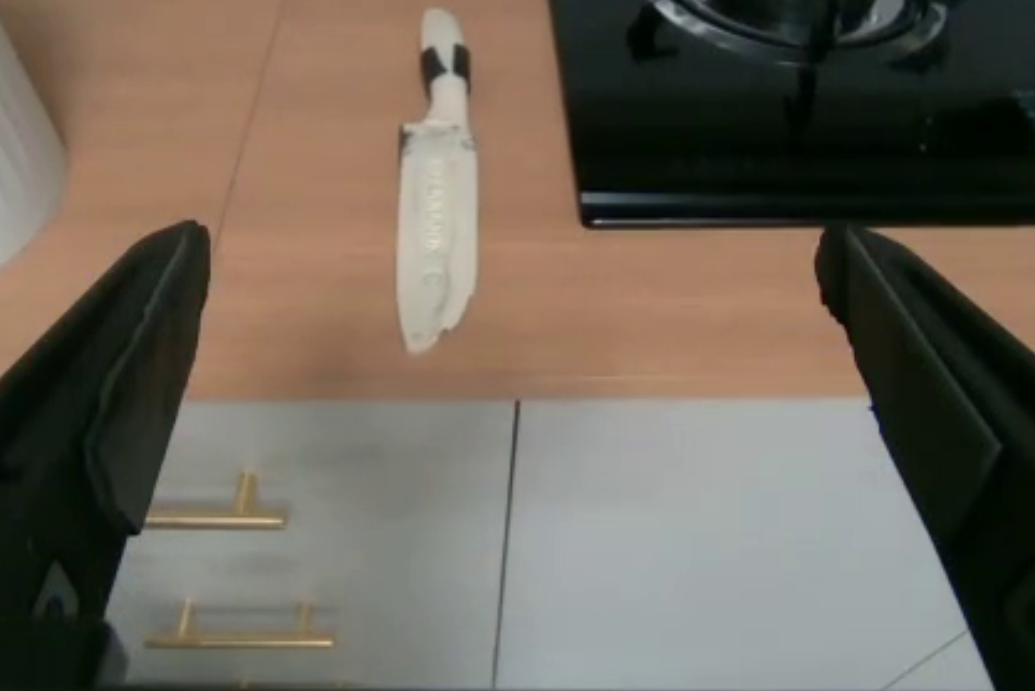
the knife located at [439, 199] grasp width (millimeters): 37
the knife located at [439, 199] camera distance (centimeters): 40
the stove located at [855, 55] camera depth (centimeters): 48
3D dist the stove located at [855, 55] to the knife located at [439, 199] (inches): 11
